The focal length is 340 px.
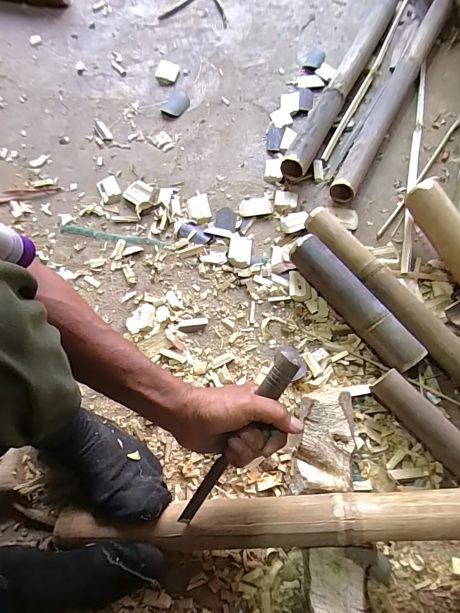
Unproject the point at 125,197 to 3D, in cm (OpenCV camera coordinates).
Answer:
(-19.9, -20.4, 67.4)

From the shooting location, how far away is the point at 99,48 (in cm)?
84.4

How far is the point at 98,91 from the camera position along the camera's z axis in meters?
0.796

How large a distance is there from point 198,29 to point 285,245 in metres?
0.623

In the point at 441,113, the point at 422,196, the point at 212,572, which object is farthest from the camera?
the point at 441,113

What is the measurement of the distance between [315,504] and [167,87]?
0.861 m

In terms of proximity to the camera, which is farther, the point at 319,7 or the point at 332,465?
the point at 319,7

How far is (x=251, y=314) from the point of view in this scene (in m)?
0.577

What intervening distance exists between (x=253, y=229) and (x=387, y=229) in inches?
9.95

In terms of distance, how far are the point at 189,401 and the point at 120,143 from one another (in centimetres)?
62.0

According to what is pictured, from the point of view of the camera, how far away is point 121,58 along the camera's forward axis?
0.831 metres

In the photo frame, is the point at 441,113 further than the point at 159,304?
Yes

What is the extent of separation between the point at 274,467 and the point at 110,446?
0.765 ft

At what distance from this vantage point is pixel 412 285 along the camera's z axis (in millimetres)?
591

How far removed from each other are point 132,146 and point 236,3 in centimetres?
52.1

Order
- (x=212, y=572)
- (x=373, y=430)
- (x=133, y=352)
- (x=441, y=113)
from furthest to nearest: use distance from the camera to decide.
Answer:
(x=441, y=113), (x=373, y=430), (x=212, y=572), (x=133, y=352)

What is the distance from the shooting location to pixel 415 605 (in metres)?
0.403

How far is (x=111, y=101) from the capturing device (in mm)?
788

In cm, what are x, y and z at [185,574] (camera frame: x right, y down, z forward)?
(-6.0, 36.2, 42.0)

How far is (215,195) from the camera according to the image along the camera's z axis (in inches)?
26.89

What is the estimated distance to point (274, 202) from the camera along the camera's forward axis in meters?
0.665

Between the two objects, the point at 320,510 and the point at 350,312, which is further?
the point at 350,312

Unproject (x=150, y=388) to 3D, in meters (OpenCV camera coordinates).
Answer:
(-0.079, 0.084, 0.333)
